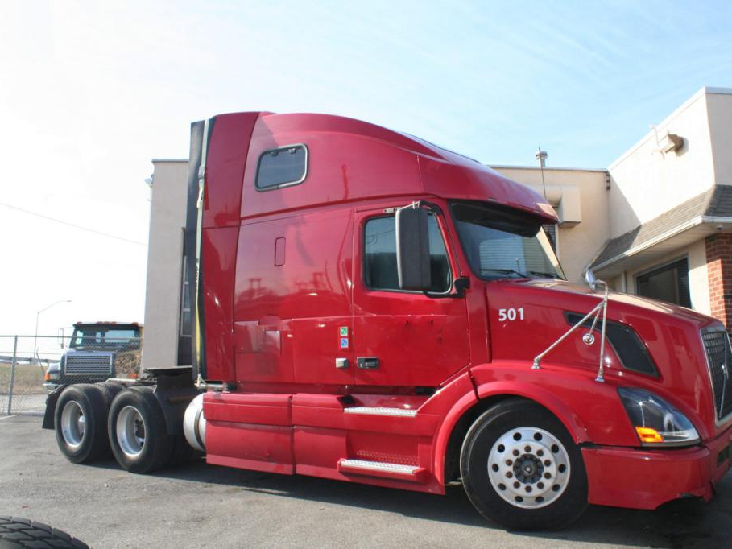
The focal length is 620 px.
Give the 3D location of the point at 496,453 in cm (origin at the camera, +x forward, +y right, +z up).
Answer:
(447, 94, -129)

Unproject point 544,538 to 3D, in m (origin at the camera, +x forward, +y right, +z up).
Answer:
(4.27, 1.23, -1.82)

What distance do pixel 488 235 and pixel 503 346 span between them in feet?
3.48

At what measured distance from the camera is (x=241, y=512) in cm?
532

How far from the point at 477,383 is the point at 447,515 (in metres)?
1.20

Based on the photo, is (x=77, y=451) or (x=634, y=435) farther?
(x=77, y=451)

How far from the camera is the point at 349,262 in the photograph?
18.0 ft

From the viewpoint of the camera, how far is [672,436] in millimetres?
3976

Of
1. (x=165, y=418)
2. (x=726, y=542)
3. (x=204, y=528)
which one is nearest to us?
(x=726, y=542)

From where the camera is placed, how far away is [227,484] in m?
6.54

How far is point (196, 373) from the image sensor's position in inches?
259

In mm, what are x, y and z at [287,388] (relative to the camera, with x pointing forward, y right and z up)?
(5885, -740, -1070)

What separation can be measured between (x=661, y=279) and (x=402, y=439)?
975 cm

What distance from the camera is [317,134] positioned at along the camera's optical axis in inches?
234

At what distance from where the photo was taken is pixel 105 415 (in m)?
7.71

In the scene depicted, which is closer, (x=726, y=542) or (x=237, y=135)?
(x=726, y=542)

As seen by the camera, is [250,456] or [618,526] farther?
[250,456]

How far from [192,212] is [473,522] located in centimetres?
420

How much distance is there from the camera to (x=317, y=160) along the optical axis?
5.87 meters

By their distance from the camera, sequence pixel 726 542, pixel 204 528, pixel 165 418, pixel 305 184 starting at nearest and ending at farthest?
pixel 726 542, pixel 204 528, pixel 305 184, pixel 165 418

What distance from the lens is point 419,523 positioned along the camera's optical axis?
15.8 feet

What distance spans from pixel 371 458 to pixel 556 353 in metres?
1.75

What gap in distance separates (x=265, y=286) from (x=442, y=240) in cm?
192
